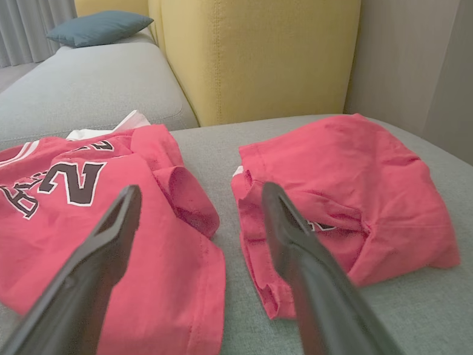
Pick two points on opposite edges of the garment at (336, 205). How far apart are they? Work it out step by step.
Actual size ≈ 14.1 cm
Opposite edges: (310, 123), (362, 285)
Size in pixels = sqrt((362 - 310)^2 + (285 - 123)^2) = 170 px
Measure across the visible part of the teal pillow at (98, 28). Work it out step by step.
Actual size ≈ 54.9 cm
Opposite edges: (53, 40), (148, 17)
Size in pixels = sqrt((148 - 53)^2 + (40 - 17)^2) = 98 px
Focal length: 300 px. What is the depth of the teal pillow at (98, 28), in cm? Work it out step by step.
Depth = focal length * actual size / size in pixels = 300 * 54.9 / 98 = 168.1 cm
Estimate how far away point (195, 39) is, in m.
0.624
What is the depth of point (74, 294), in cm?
6.7
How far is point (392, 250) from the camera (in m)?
0.197
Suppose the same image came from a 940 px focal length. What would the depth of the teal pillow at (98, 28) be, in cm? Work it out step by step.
Depth = focal length * actual size / size in pixels = 940 * 54.9 / 98 = 526.6 cm
